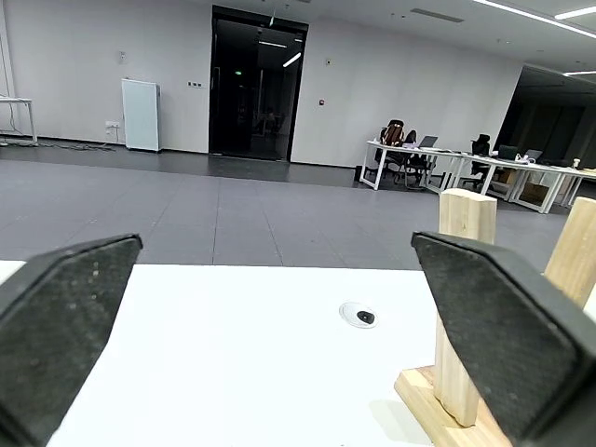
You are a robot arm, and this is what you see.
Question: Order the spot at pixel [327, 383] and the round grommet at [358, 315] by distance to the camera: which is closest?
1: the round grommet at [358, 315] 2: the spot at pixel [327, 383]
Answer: 2: the spot at pixel [327, 383]

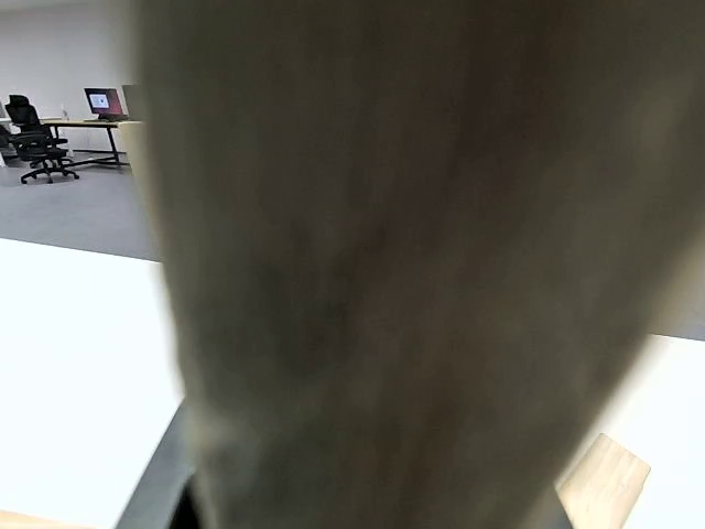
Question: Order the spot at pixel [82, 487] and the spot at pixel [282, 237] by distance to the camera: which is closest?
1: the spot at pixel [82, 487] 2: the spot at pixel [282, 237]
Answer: 2: the spot at pixel [282, 237]

